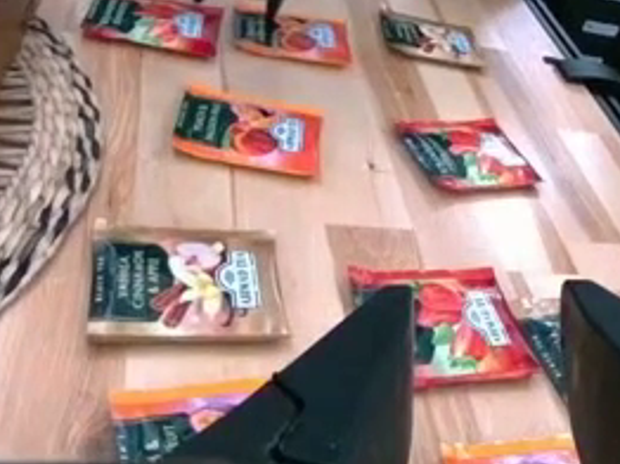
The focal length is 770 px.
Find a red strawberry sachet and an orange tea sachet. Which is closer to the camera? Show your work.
Red strawberry sachet: pixel (469, 342), depth ≈ 33.6 cm
Orange tea sachet: pixel (237, 131), depth ≈ 40.3 cm
Comparison: 33.6 < 40.3
Answer: red strawberry sachet
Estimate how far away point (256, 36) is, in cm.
48.6
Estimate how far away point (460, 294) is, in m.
0.36
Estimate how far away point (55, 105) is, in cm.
36.9
